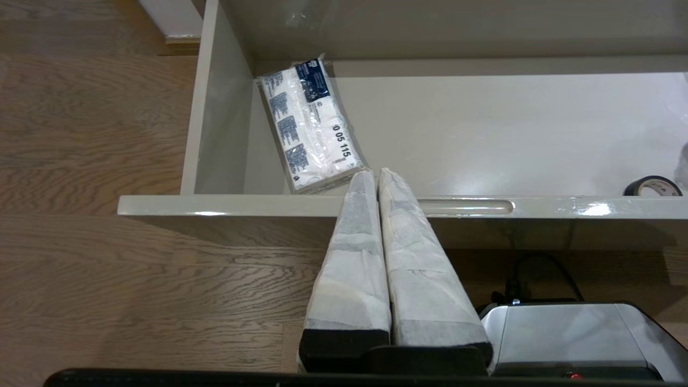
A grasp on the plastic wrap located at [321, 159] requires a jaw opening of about 99 mm.
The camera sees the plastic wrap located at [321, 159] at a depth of 490 mm.
